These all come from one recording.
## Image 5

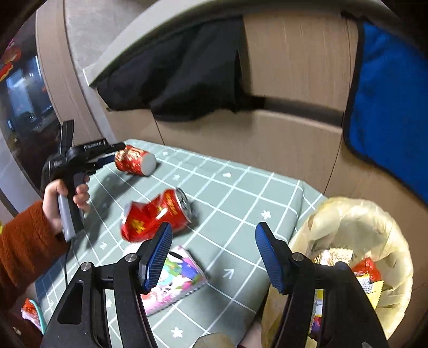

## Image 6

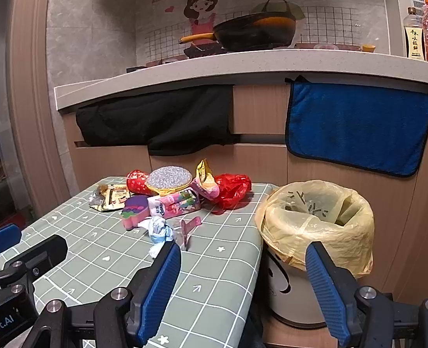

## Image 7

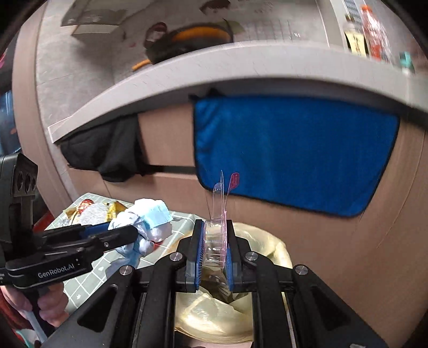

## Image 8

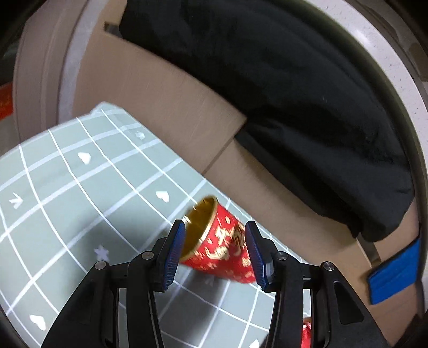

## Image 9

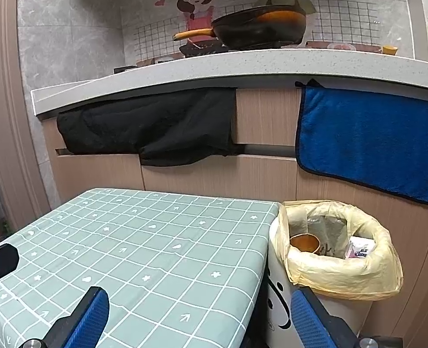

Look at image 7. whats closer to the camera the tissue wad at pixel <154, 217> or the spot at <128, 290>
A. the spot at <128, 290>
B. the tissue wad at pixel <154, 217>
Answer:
A
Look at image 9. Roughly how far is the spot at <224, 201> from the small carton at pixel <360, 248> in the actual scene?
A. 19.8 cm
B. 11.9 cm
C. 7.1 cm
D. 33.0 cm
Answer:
D
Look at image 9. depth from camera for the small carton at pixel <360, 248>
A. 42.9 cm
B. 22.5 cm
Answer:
A
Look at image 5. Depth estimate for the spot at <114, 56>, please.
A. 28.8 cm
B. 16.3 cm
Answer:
A
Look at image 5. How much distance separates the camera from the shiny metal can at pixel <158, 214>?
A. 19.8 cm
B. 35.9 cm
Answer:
A
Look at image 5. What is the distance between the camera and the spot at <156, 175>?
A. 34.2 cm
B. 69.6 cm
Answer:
A
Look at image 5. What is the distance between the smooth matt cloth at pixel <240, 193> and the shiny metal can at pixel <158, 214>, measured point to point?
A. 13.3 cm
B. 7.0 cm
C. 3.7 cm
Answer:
A
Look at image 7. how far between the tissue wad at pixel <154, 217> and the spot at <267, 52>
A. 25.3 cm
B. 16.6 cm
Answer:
A
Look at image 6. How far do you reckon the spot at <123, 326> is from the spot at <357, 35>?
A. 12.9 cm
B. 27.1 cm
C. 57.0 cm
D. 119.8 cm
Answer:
D
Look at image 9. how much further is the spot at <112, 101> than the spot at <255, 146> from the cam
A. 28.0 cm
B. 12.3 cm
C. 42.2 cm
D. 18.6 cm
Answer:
B
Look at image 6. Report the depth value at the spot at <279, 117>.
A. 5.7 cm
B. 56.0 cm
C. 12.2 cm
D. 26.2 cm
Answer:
B
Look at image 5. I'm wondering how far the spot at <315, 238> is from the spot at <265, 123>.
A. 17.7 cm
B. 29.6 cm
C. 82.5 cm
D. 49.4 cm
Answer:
A
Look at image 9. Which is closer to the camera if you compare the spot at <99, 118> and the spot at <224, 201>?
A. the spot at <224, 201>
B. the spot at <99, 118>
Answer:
A
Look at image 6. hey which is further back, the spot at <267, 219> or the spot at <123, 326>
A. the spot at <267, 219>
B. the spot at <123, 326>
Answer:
A
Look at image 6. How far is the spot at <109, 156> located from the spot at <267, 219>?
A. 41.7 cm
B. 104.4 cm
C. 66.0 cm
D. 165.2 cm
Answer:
C
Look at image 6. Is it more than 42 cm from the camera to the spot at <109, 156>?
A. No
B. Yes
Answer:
B
